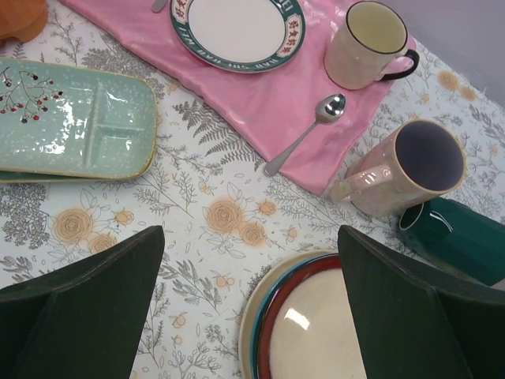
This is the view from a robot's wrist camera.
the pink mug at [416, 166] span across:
3 inches.
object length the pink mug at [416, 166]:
5 inches.
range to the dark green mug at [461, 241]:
14 inches.
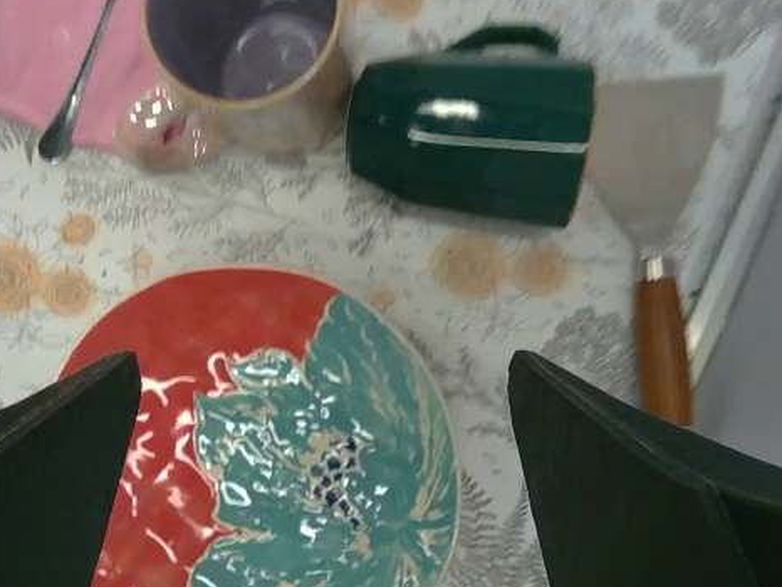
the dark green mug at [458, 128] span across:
4 inches.
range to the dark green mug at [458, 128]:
12 inches.
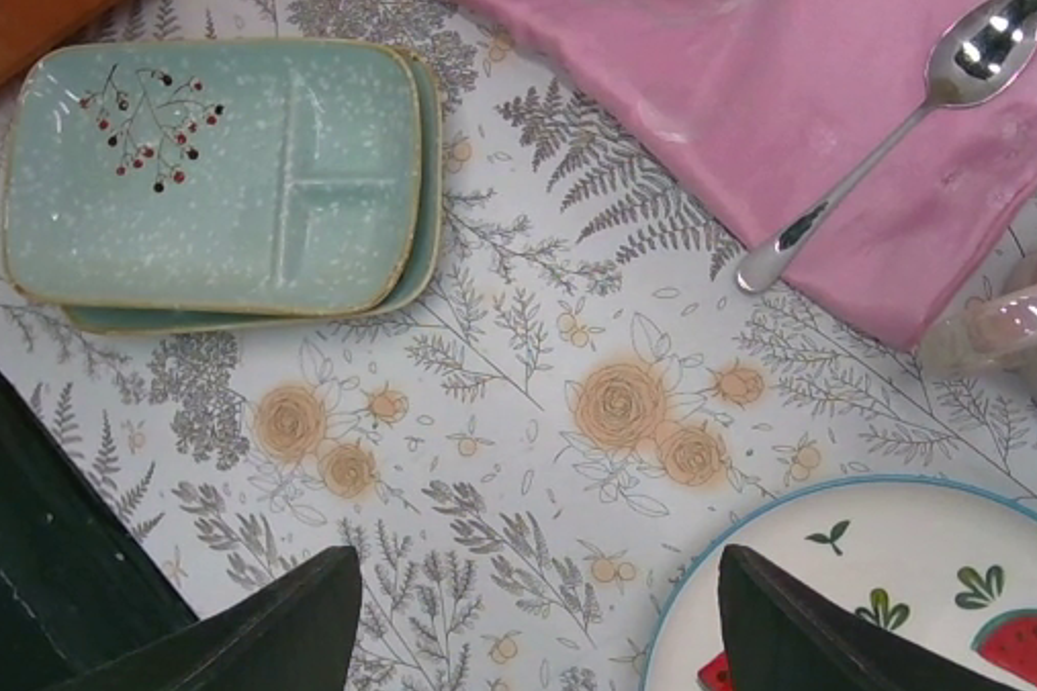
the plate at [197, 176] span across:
5 inches.
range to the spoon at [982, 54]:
13 inches.
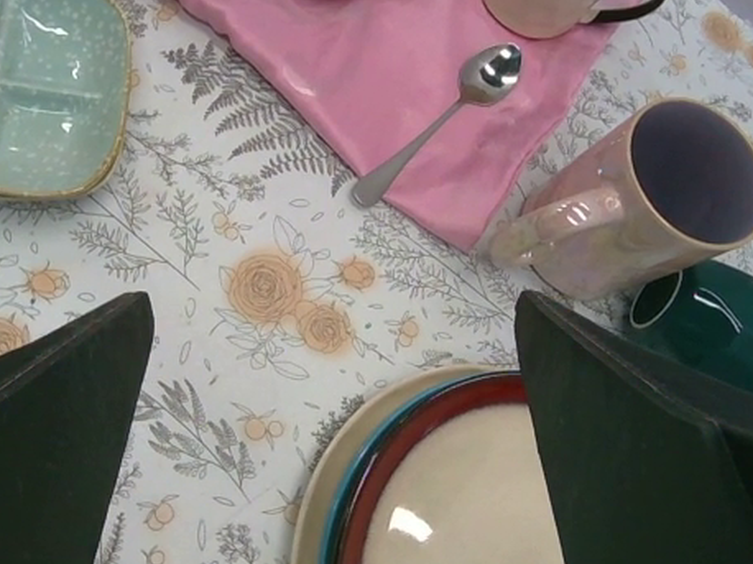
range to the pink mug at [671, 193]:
14 inches.
